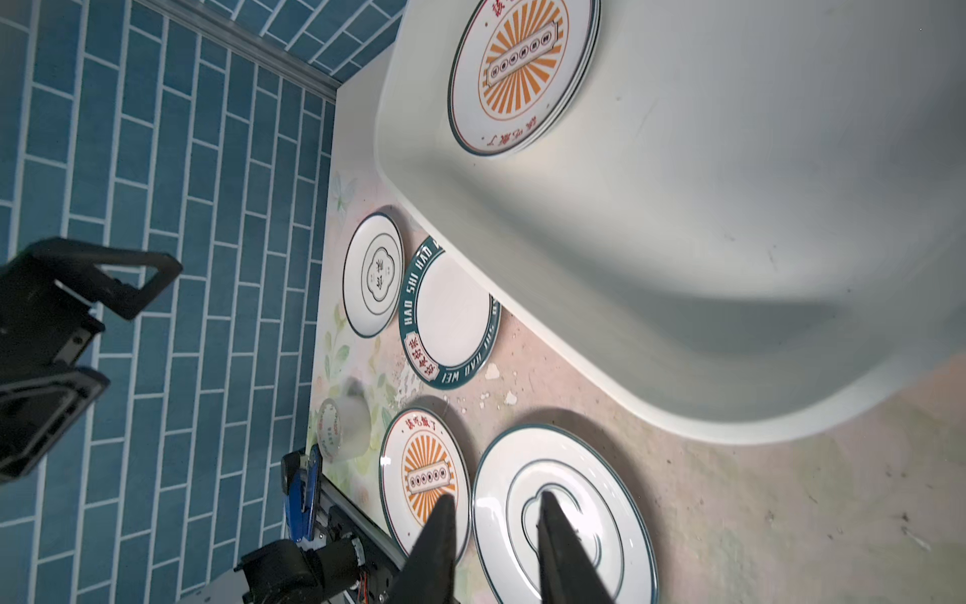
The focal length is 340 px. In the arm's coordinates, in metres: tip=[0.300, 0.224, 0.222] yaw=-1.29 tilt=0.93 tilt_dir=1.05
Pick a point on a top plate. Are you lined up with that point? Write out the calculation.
Top plate: at (525, 49)
Where the gripper would land if it went straight down: (681, 422)
Offset right in the image ≈ -0.107 m
Offset up in the image ≈ 0.332 m
Image right, in the arm's axes = (cos(yaw), sin(yaw)) = (cos(-1.29), sin(-1.29)) = (0.277, -0.961)
Image up, in the arm's axes = (-sin(yaw), cos(yaw)) = (0.961, 0.277)
Move = offset right × image right + offset up × image up = -0.107 × (0.277, -0.961) + 0.332 × (0.961, 0.277) = (0.289, 0.195) m
Target = tip + move = (0.300, 0.224) + (0.289, 0.195) = (0.589, 0.419) m
Distance to move = √(0.289² + 0.195²) = 0.349 m
Lined up (within 0.02 m)? 0.349 ≥ 0.02, so no
